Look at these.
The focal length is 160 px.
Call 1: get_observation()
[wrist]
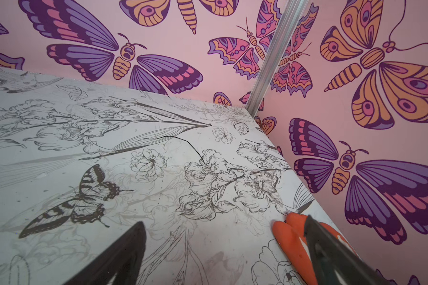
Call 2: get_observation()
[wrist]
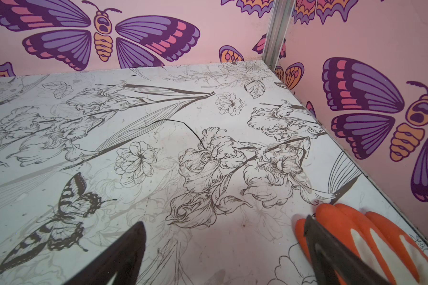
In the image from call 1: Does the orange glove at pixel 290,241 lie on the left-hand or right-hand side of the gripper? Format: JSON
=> {"estimate": "right"}
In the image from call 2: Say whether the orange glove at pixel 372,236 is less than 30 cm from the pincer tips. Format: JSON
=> {"estimate": true}
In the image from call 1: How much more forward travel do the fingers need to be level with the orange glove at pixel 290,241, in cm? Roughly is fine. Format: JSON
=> {"estimate_cm": 7}
